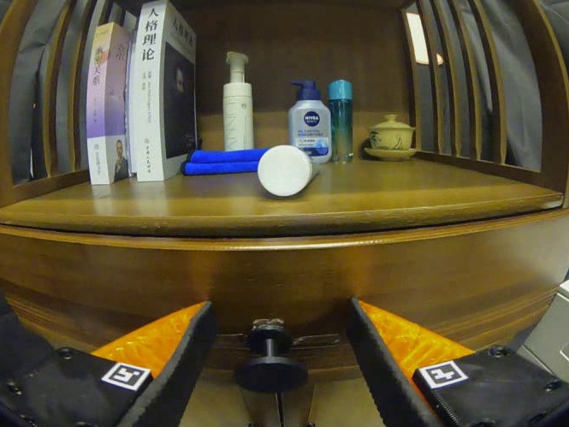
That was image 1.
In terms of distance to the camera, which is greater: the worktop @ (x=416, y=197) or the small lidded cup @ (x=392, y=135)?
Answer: small lidded cup
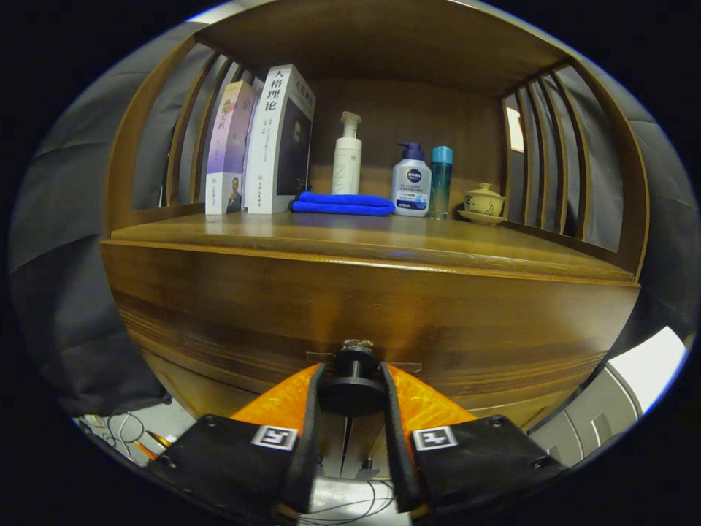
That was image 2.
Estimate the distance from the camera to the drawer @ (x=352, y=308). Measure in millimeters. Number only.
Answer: 126
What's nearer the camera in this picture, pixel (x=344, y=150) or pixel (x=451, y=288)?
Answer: pixel (x=451, y=288)
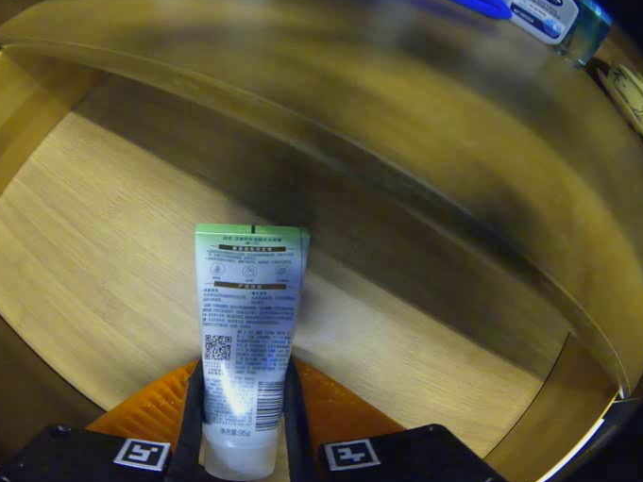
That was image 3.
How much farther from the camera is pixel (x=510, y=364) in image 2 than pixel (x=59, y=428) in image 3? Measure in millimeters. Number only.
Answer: 85
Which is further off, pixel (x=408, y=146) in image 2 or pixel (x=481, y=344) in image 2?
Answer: pixel (x=408, y=146) in image 2
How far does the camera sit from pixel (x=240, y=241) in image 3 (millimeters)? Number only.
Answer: 103
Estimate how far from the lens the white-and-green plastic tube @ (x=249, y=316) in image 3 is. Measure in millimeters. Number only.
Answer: 107
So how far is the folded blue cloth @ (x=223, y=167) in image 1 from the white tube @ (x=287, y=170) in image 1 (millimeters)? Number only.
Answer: 158
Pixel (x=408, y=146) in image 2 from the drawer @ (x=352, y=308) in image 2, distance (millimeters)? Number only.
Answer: 322
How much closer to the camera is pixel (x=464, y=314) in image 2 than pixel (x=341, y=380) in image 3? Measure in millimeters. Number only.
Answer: 40
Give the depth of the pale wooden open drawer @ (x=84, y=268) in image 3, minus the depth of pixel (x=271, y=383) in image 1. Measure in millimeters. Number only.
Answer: 40
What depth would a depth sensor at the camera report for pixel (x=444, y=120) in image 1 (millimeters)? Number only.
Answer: 369
